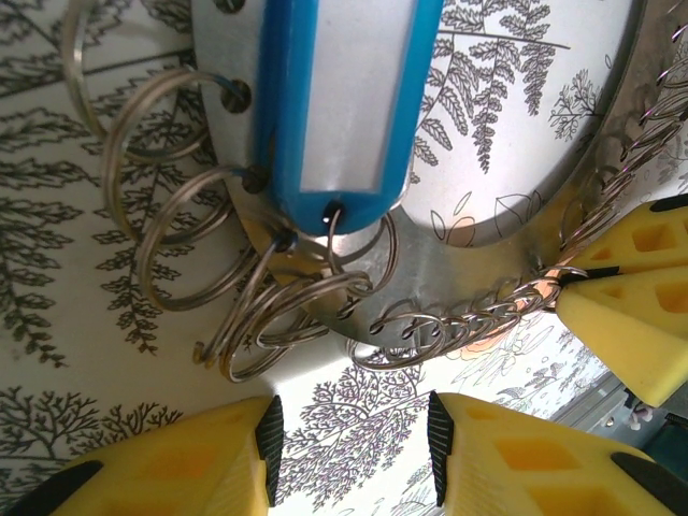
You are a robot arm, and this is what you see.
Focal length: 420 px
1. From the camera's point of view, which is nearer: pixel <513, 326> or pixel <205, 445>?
Pixel <205, 445>.
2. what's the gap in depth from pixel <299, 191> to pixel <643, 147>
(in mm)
Roughly 85 mm.
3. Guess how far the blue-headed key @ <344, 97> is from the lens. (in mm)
Roughly 57 mm.
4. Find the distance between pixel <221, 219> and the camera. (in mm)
Roughly 66 mm.
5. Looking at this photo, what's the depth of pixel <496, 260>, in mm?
Roughly 119 mm.
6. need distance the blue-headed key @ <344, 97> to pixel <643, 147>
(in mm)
Roughly 138 mm.
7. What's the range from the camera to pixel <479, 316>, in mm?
Roughly 124 mm.
